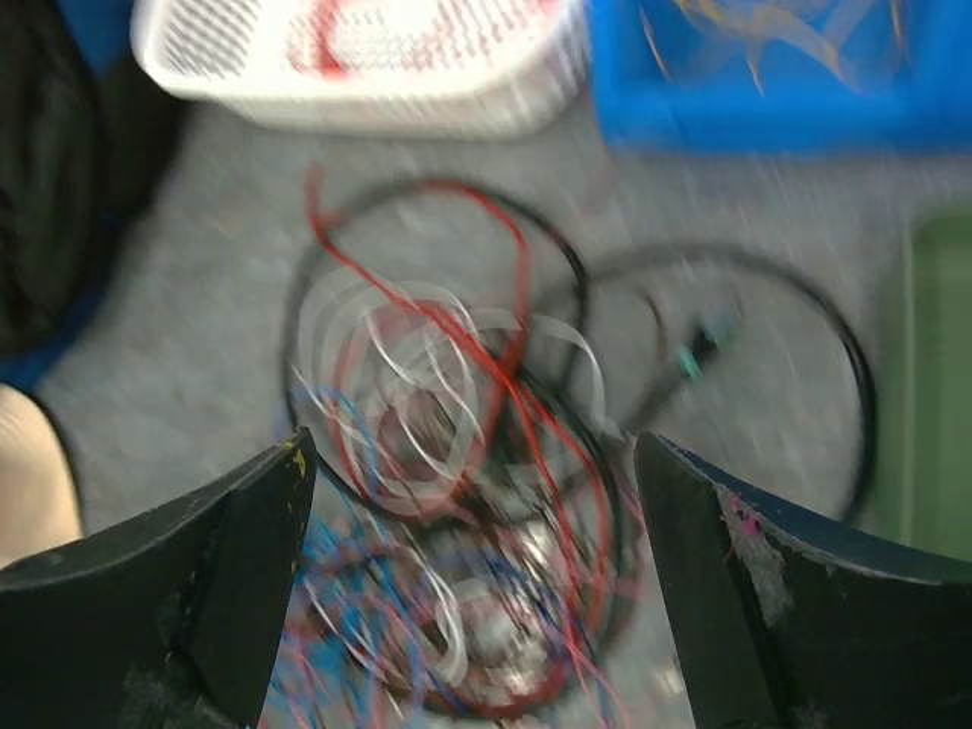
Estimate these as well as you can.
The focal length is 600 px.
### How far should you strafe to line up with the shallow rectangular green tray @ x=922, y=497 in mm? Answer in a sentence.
Measured left/right from the fingertips, the shallow rectangular green tray sits 201 millimeters right.

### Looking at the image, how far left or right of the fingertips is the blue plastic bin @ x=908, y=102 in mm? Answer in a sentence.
Laterally, the blue plastic bin @ x=908, y=102 lies away from the gripper tips by 187 millimeters right.

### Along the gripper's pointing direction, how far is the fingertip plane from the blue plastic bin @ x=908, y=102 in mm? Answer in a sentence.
Moving straight along its axis, the tool tip reaches the level of the blue plastic bin @ x=908, y=102 after 169 millimeters.

